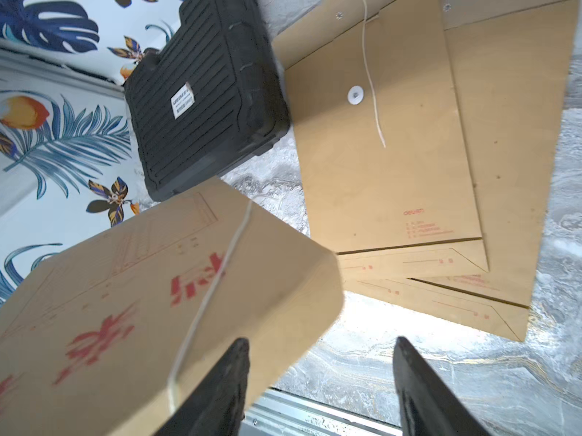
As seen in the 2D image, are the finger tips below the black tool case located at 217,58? Yes.
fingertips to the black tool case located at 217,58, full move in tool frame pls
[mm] In the tool frame, the black tool case located at 217,58 is offset from the fingertips by 173 mm left, 121 mm up and 394 mm forward.
